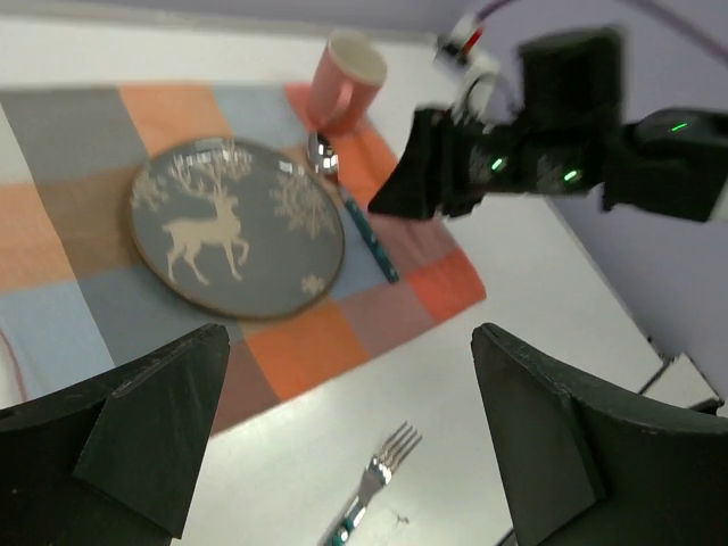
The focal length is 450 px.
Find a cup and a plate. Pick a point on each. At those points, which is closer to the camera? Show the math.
Cup: at (349, 76), depth ~ 50.9 cm
Plate: at (236, 226), depth ~ 45.1 cm
Comparison: 45.1 < 50.9
Closer: plate
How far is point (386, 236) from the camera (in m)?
0.545
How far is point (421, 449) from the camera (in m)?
0.433
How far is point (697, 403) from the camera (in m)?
0.669
